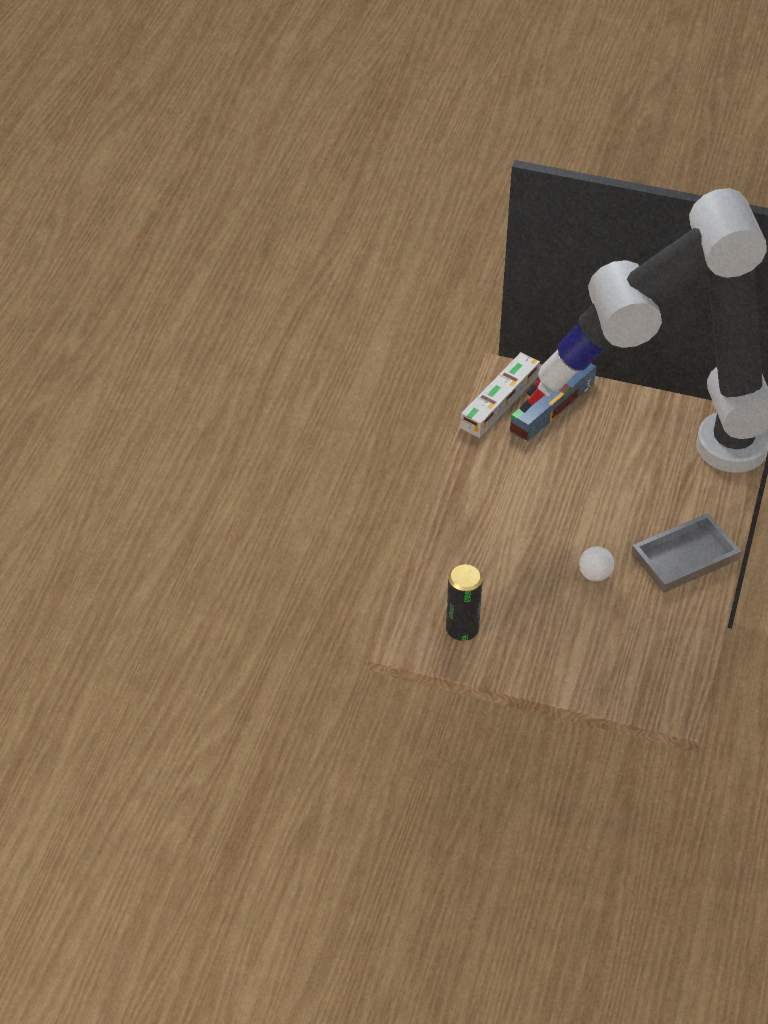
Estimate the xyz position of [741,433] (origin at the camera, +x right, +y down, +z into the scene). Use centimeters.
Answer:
(60.2, -13.2, 317.9)

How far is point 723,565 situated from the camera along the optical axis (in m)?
3.10

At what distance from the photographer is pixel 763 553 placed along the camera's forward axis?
13.744ft

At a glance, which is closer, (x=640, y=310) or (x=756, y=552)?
(x=640, y=310)

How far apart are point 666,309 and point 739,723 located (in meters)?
0.94

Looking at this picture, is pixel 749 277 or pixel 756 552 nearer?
pixel 749 277

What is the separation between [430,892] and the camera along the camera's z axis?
361.7 centimetres

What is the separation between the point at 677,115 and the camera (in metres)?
5.25

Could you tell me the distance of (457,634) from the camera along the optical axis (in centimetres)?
298.2

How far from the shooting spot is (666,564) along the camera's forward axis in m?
3.10

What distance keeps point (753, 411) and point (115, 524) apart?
1646mm

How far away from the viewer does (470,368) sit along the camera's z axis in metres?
4.58

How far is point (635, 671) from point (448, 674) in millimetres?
293

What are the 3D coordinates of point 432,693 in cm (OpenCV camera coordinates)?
(10.1, 37.7, 393.0)

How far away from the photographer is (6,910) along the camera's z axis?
3.59m

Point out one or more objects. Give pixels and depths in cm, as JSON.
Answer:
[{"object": "can", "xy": [464, 602], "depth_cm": 291.9}]

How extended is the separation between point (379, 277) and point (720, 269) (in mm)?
1989

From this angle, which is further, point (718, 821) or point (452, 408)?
point (452, 408)
